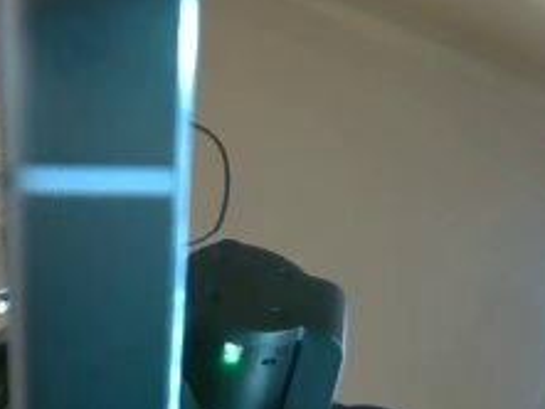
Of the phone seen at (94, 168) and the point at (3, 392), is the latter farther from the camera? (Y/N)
Y.
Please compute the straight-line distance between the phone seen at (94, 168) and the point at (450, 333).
Somewhere around 111.7 cm.
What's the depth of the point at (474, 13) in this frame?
Roughly 100.4 cm.
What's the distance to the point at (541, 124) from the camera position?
Its depth is about 114.0 cm.
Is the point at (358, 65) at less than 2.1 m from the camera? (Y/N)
Y.
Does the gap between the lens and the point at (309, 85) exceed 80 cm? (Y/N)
Y.
